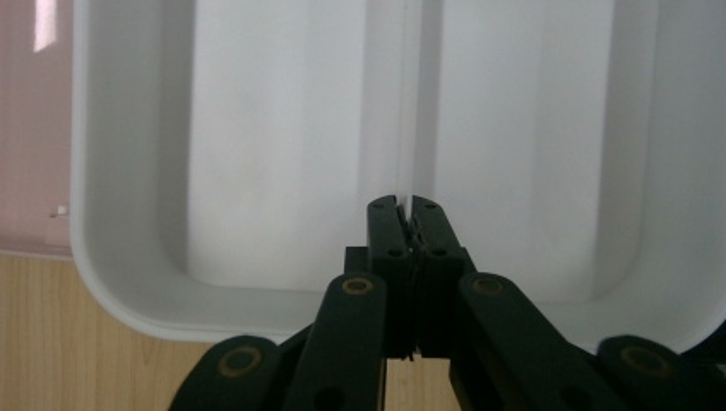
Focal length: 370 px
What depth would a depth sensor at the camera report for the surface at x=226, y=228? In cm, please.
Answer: 20.1
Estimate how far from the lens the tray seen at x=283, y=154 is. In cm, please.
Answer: 20.1
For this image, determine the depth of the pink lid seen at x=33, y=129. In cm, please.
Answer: 23.0
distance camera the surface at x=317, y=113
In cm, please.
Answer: 20.0
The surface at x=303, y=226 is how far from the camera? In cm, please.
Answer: 20.1
